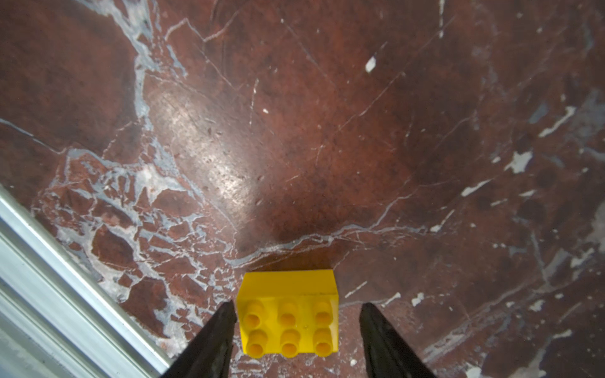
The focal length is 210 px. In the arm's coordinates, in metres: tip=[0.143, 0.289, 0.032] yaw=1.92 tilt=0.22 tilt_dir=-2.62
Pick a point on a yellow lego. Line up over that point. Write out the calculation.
Yellow lego: pixel (286, 303)
Where the gripper would land: (292, 303)
Offset right in the image ≈ -0.003 m
Offset up in the image ≈ 0.000 m
Image right, in the arm's axes = (cos(yaw), sin(yaw)) = (cos(1.92), sin(1.92)) = (-0.342, 0.940)
Image up, in the arm's axes = (-sin(yaw), cos(yaw)) = (-0.940, -0.342)
Move = offset right × image right + offset up × image up = -0.003 × (-0.342, 0.940) + 0.000 × (-0.940, -0.342) = (0.001, -0.003) m
New position = tip + move = (0.143, 0.289) + (0.001, -0.003) = (0.144, 0.286) m
Length of the move = √(0.001² + (-0.003)²) = 0.003 m
Lined up already (within 0.02 m)? 0.003 < 0.02, so yes
